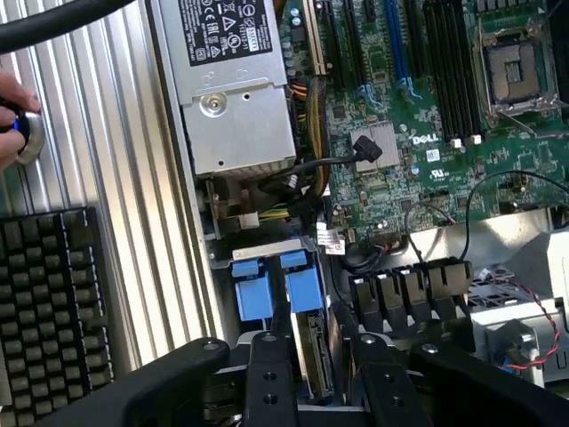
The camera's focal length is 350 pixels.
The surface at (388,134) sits 0.35 m from the camera.
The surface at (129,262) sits 0.39 m from the camera.
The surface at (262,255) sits 0.23 m from the camera.
